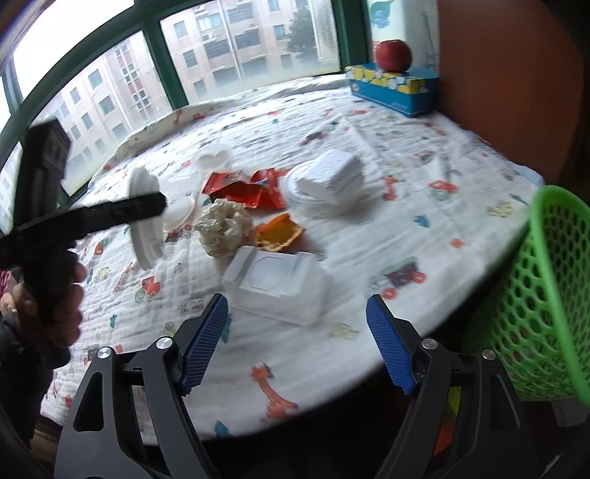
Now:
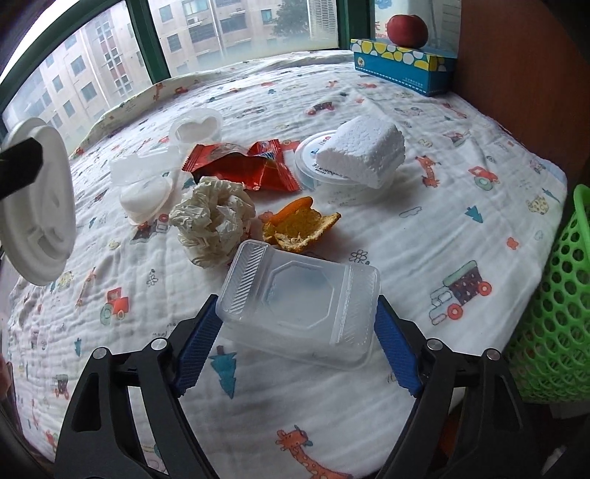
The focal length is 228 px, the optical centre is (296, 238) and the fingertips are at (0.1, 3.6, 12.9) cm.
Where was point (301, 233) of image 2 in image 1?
[280, 240]
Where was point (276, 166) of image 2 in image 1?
[269, 191]
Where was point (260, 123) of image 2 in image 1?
[263, 153]
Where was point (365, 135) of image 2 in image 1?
[330, 166]
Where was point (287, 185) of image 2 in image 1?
[276, 204]
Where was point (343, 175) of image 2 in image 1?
[315, 196]
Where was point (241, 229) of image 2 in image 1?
[241, 234]
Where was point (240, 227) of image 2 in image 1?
[240, 232]
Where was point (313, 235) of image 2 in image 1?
[286, 243]
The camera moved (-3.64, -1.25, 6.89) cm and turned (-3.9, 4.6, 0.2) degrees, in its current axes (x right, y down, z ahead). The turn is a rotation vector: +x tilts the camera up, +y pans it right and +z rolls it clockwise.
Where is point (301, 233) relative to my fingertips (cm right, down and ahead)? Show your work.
In image 1: (280, 240)
Lens distortion: small
Without the rotation = (280, 240) rotated by (3.9, -4.6, -0.2) degrees = (261, 224)
Disparity in x = 261 − 301 = -40 px
Pixels from centre = 261 − 296 = -35 px
Depth = (focal length × move right − pixels from centre × move ahead) ÷ disparity = (228 × (-3.64) − (-35) × 6.89) ÷ (-40) = (-829.92 − (-241.15)) ÷ (-40) = -588.77 ÷ (-40) = 14.7 cm
Right of the camera = (x − centre x) × depth ÷ focal length = (301 − 296) × 14.7 ÷ 228 = 0.3 cm
Down from the camera = (y − centre y) × depth ÷ focal length = (233 − 238) × 14.7 ÷ 228 = -0.3 cm
Offset = (right, down, depth) − fingertips = (0.3, -0.3, 14.7) − (0.1, 3.6, 12.9) = (0.2, -3.9, 1.8) cm
Between the fingers? no
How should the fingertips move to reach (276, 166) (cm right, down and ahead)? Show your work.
In image 1: (269, 191)
Lens distortion: small
Without the rotation = (269, 191) rotated by (3.9, -4.6, -0.2) degrees = (249, 174)
Disparity in x = 249 − 276 = -27 px
Pixels from centre = 249 − 296 = -47 px
Depth = (focal length × move right − pixels from centre × move ahead) ÷ disparity = (228 × (-3.64) − (-47) × 6.89) ÷ (-27) = (-829.92 − (-323.83)) ÷ (-27) = -506.09 ÷ (-27) = 18.7 cm
Right of the camera ≈ -1.7 cm
Down from the camera ≈ -6.1 cm
Offset = (right, down, depth) − fingertips = (-1.7, -6.1, 18.7) − (0.1, 3.6, 12.9) = (-1.8, -9.7, 5.8) cm
Between the fingers? no
